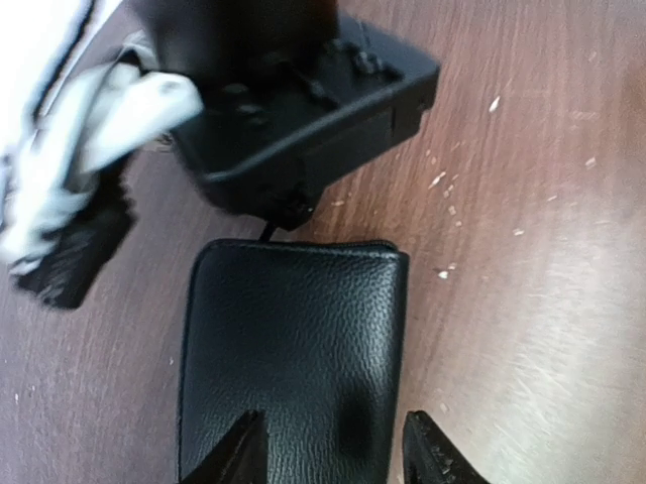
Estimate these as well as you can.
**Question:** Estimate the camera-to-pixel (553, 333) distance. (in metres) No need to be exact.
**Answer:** 0.14 metres.

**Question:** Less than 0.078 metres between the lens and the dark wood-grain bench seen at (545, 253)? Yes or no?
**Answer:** No.

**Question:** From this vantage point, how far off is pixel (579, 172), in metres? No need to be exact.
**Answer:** 0.15 metres.

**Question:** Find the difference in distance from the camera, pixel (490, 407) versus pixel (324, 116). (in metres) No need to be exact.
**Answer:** 0.07 metres.

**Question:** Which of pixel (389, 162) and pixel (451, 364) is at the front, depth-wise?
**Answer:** Pixel (451, 364).

